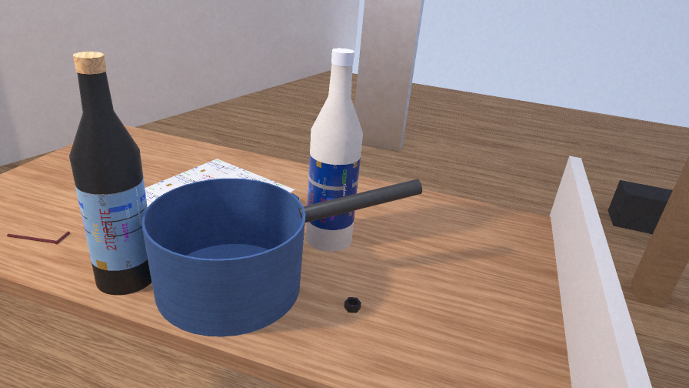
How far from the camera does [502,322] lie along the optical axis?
25.02 inches

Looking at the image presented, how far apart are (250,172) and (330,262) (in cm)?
33.4

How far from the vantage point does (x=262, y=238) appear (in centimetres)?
72.8

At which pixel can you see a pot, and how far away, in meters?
(232,233), 0.729 meters

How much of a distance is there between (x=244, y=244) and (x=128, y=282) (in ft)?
0.58

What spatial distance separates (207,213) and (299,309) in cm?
20.1

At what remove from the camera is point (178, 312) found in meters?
0.57

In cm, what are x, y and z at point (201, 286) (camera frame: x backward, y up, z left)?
(-53.5, -10.4, 16.0)

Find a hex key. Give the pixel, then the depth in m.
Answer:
[38,239], 0.709 m

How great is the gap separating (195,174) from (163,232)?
0.31 meters

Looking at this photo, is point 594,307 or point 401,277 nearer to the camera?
point 594,307

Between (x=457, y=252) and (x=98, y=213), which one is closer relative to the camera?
(x=98, y=213)

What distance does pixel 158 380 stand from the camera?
1.52 meters

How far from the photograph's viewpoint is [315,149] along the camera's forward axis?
0.68 metres

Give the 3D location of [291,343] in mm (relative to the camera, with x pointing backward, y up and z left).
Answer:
(-573, -180, 63)

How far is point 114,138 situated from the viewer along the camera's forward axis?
54.3cm

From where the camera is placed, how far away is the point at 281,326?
0.60 metres

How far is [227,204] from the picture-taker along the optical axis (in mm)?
705

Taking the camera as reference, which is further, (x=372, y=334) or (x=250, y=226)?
(x=250, y=226)

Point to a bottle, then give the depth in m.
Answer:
(108, 185), 0.550 m
